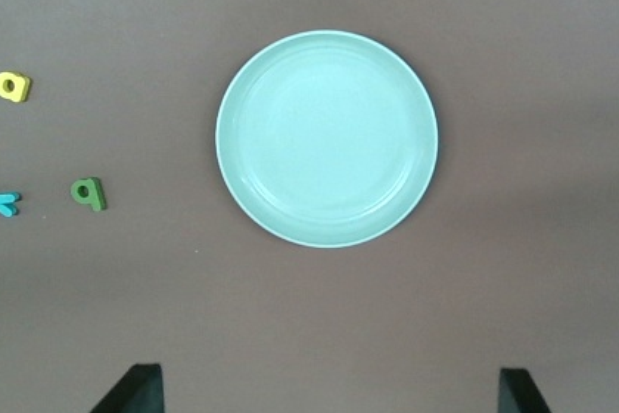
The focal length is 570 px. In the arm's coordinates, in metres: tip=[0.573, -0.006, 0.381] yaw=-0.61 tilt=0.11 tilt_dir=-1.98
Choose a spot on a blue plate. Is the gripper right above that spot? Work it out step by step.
Blue plate: pixel (326, 126)
Spot straight below the gripper: (348, 146)
Offset right in the image ~ -0.020 m
Offset up in the image ~ 0.020 m
Image right, in the arm's axes = (cos(yaw), sin(yaw)) = (cos(-0.61), sin(-0.61)) = (0.820, -0.573)
Image up, in the arm's axes = (-sin(yaw), cos(yaw)) = (0.573, 0.820)
Move = offset right * image right + offset up * image up = -0.020 * (0.820, -0.573) + 0.020 * (0.573, 0.820) = (-0.005, 0.028) m
Goal = tip + move = (0.573, -0.006) + (-0.005, 0.028) = (0.568, 0.022) m
Distance to move = sqrt((-0.005)**2 + 0.028**2) = 0.028 m
Lined up (within 0.02 m)? 0.028 >= 0.02, so no
